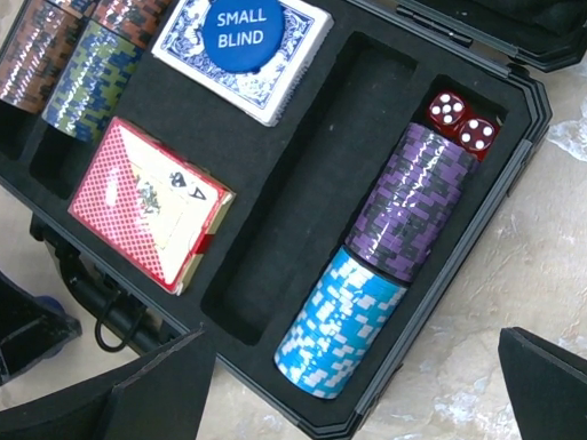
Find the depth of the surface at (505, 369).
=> about 0.133 m
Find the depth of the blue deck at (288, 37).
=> about 0.263 m
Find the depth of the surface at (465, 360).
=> about 0.274 m
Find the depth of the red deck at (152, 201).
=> about 0.292 m
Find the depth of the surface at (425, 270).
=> about 0.235 m
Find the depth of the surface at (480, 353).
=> about 0.270 m
